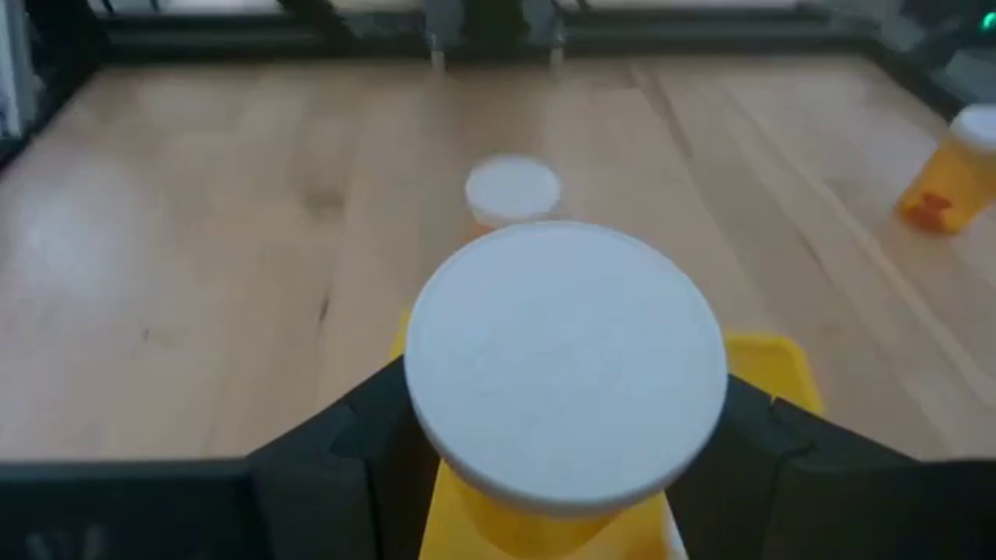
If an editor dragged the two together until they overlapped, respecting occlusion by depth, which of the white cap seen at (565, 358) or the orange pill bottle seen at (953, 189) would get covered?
the orange pill bottle
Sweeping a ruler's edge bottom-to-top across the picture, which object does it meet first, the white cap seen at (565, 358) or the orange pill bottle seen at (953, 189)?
the white cap
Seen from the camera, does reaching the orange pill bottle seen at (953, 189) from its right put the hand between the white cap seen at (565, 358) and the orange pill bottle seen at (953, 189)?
no
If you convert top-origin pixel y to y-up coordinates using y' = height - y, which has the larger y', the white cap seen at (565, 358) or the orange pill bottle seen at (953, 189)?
the orange pill bottle
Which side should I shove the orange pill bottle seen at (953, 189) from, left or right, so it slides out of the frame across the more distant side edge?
right
